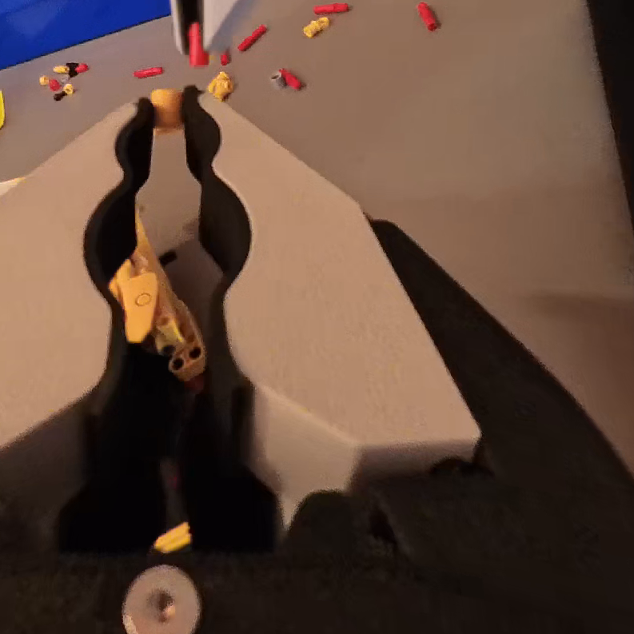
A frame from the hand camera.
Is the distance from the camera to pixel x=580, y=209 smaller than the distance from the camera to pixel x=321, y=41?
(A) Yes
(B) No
(A)
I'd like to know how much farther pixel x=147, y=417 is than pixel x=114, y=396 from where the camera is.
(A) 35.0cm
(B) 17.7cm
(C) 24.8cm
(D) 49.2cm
(B)
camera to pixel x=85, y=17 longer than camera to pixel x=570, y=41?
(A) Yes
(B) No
(A)
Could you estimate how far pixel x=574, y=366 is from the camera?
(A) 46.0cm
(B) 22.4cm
(B)
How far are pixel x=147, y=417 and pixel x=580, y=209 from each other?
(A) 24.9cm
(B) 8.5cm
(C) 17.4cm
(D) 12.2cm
(C)
